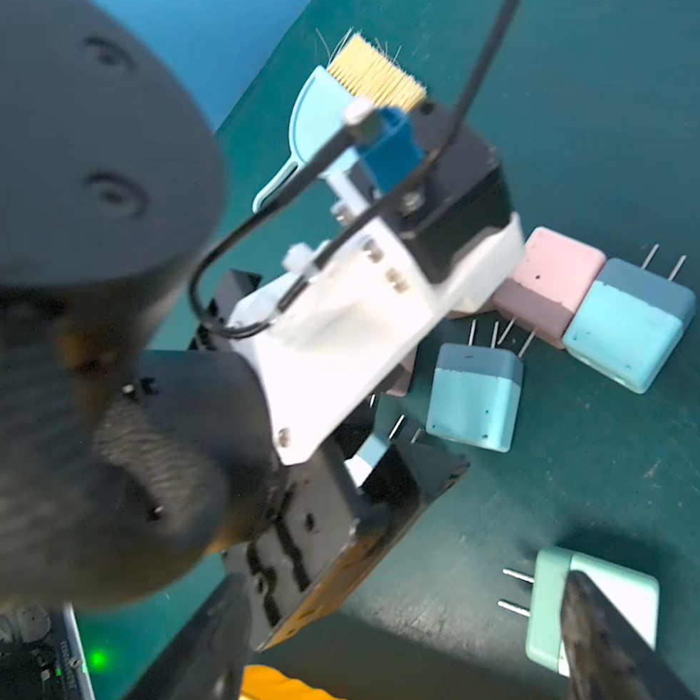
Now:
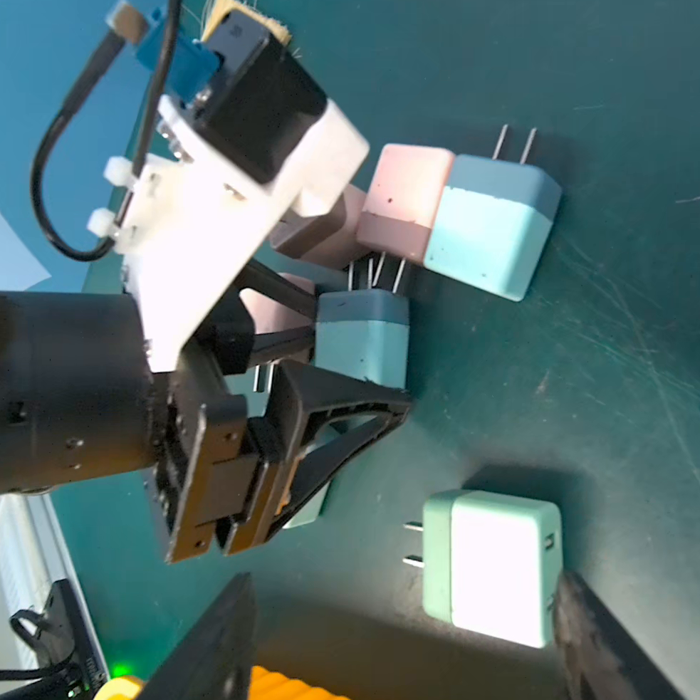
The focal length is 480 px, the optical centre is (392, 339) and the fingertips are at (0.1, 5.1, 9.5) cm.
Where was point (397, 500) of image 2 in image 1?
[486, 545]
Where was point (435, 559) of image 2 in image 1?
[543, 611]
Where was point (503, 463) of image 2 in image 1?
[603, 531]
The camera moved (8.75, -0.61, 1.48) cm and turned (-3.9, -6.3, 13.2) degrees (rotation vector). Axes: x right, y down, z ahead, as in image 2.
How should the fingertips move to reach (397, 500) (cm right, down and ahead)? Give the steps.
Match in image 1: (486, 545)
Lens distortion: small
Corrected for the turn = (486, 545) rotated by (3.9, 6.3, -13.2) degrees = (580, 481)
Disparity in x = 580 - 397 = 183 px
Pixels from centre = 580 - 392 = 188 px
Depth = (focal length * move right - pixels from centre * move ahead) / disparity = (480 * 8.75 - 188 * 1.48) / 183 = (4200 - 278.24) / 183 = 3921.76 / 183 = 21.4 cm
Right of the camera: about 0.2 cm
Down from the camera: about 6.7 cm
Offset = (right, down, depth) - fingertips = (0.2, 6.7, 21.4) - (0.1, 5.1, 9.5) = (0.1, 1.6, 11.9) cm
If I closed now, would that point be between the fingertips? no
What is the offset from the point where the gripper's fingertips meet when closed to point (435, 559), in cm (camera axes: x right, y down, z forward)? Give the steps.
Match in image 1: (543, 611)
Lens distortion: small
Corrected for the turn = (543, 611) rotated by (3.9, 6.3, -13.2) degrees = (653, 534)
Disparity in x = 653 - 435 = 218 px
Pixels from centre = 653 - 392 = 261 px
Depth = (focal length * move right - pixels from centre * move ahead) / disparity = (480 * 8.75 - 261 * 1.48) / 218 = (4200 - 386.28) / 218 = 3813.72 / 218 = 17.5 cm
Right of the camera: about 1.6 cm
Down from the camera: about 7.5 cm
Offset = (right, down, depth) - fingertips = (1.6, 7.5, 17.5) - (0.1, 5.1, 9.5) = (1.5, 2.4, 8.0) cm
If I closed now, would that point be between the fingertips? no
